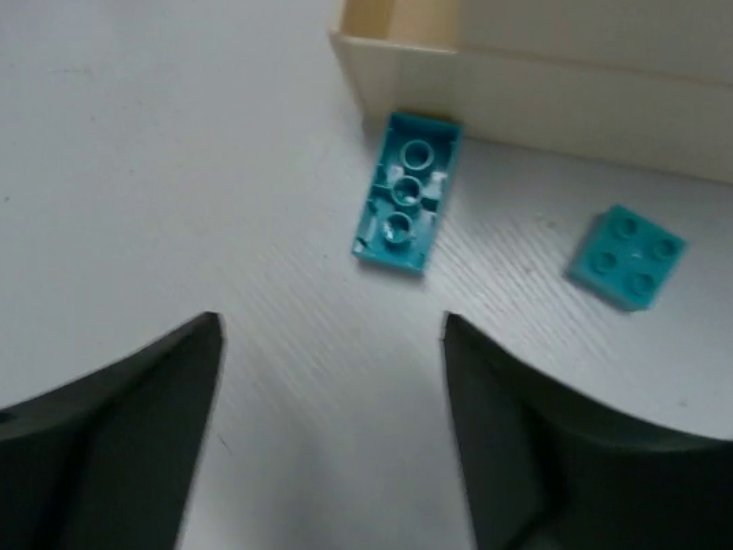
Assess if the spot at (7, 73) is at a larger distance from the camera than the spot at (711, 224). yes
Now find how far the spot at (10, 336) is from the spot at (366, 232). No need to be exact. Around 190 mm, point to point.
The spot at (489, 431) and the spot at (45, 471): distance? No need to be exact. 72 mm
